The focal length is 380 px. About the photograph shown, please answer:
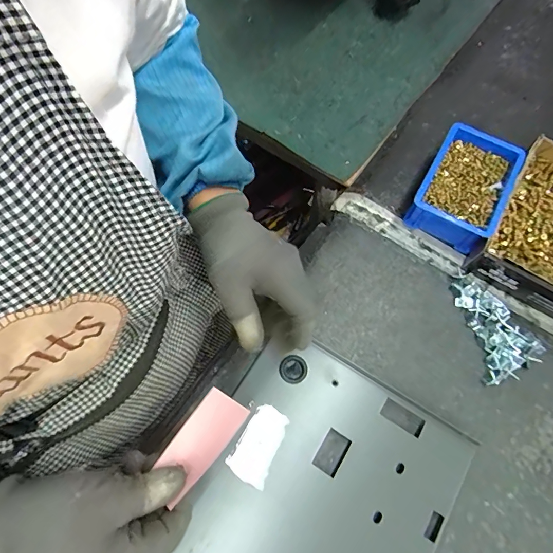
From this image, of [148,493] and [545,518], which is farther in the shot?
[545,518]

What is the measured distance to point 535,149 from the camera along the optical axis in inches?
18.85

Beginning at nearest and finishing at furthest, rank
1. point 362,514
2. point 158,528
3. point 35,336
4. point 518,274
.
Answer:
point 35,336
point 158,528
point 362,514
point 518,274

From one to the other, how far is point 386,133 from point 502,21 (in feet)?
0.973

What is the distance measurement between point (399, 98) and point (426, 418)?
45.1cm

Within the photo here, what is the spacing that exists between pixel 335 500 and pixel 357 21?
2.314 feet

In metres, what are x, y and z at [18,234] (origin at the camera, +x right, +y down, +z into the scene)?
(-0.106, -0.017, 0.154)

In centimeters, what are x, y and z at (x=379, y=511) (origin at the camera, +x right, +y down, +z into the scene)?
(9.9, 22.8, 36.6)

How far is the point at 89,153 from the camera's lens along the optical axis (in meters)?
0.160

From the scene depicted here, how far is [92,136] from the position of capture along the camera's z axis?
15.4 cm

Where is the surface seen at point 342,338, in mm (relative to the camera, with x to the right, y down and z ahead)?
(76, 72, 438)

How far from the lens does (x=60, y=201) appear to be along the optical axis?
162 millimetres

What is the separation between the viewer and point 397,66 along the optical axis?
58.1 centimetres

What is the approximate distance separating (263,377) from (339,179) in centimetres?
28.7

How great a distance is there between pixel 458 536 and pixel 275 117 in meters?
0.555

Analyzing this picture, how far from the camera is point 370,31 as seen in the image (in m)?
0.624

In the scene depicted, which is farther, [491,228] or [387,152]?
[387,152]

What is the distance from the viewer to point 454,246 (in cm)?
47.8

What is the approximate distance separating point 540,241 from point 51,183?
535 millimetres

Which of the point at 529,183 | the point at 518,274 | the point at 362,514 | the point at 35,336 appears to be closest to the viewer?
the point at 35,336

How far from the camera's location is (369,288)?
0.461 m

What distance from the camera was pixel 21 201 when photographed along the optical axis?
0.149 m

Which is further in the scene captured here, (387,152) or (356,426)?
(387,152)
